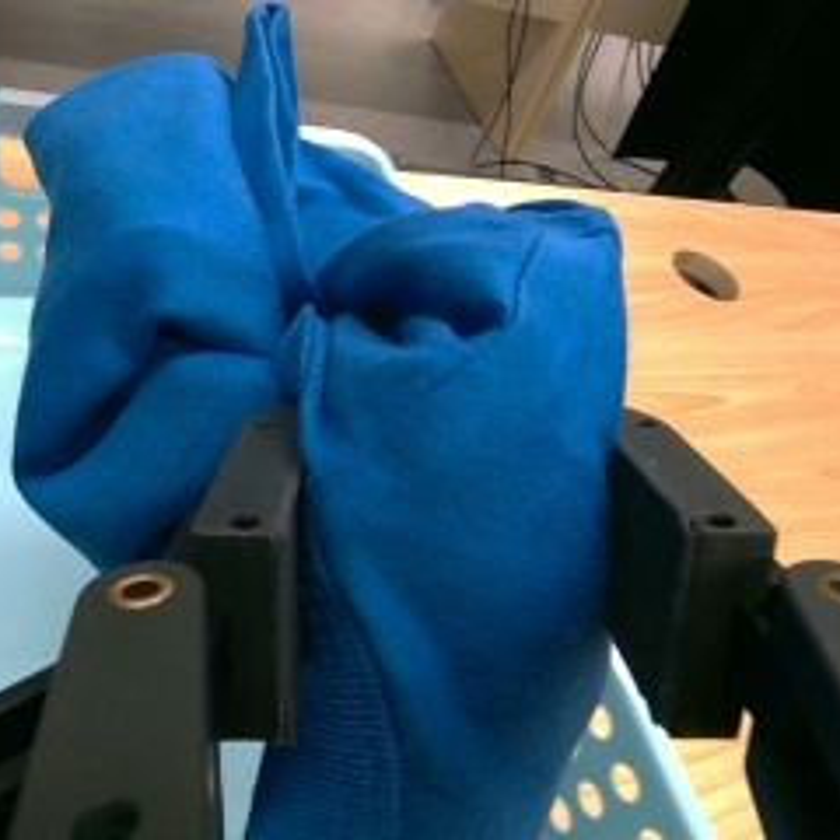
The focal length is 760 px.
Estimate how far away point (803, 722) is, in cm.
6.4
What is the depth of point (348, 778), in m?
0.081
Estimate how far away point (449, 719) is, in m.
0.081
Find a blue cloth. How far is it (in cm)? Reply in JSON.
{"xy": [327, 400], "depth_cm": 8.5}
